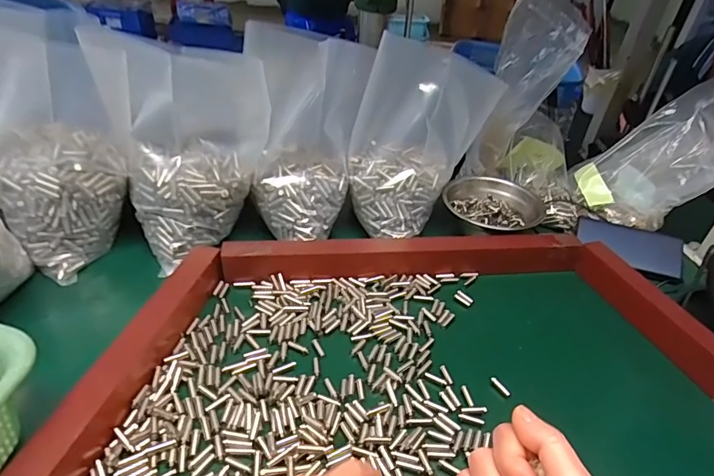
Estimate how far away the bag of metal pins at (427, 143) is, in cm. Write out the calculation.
Endpoints: (464, 58), (363, 229)
Physical size ≈ 23.9 cm
Size in pixels = sqrt((464 - 363)^2 + (229 - 58)^2) = 199 px
Focal length ≈ 460 px
Distance = focal length * physical size / size in pixels = 460 * 23.9 / 199 = 55.2 cm
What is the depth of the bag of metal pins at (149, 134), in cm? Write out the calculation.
Endpoints: (89, 25), (171, 273)
Physical size ≈ 27.3 cm
Size in pixels = sqrt((171 - 89)^2 + (273 - 25)^2) = 261 px
Distance = focal length * physical size / size in pixels = 460 * 27.3 / 261 = 48.1 cm
